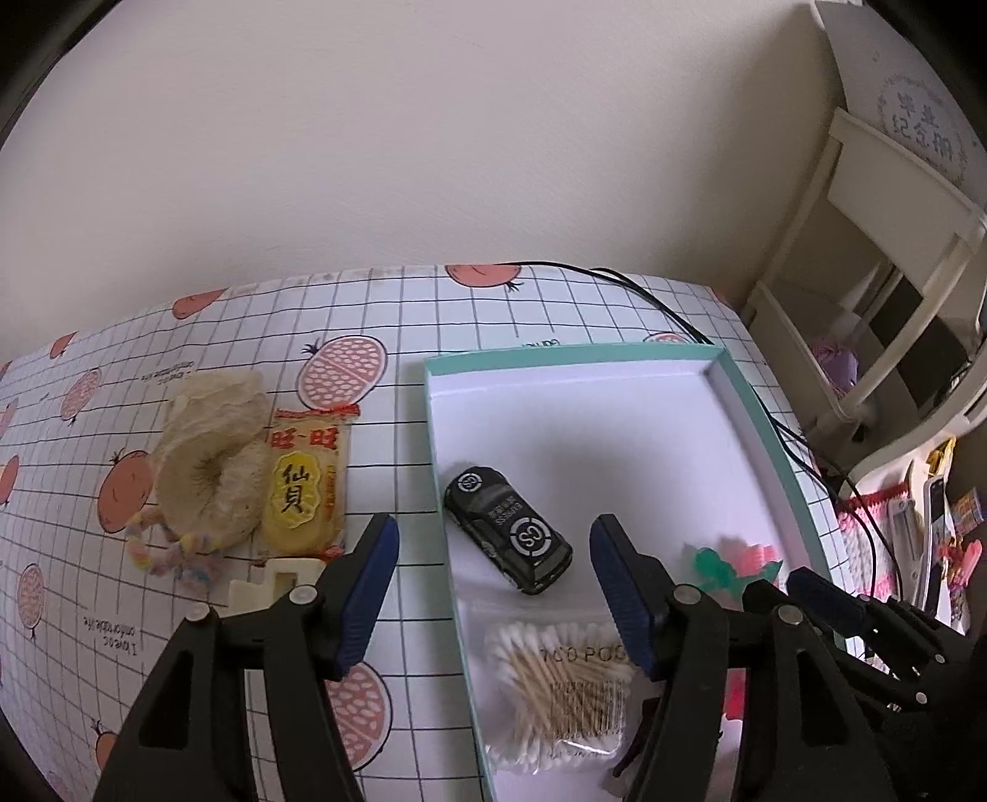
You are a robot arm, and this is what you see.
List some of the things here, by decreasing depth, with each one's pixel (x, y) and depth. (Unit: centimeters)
- beige cloth: [210, 459]; 17.3 cm
- yellow snack packet: [303, 513]; 16.4 cm
- black toy car: [532, 554]; 16.0 cm
- white plastic part: [281, 575]; 14.7 cm
- cotton swab pack: [567, 685]; 12.7 cm

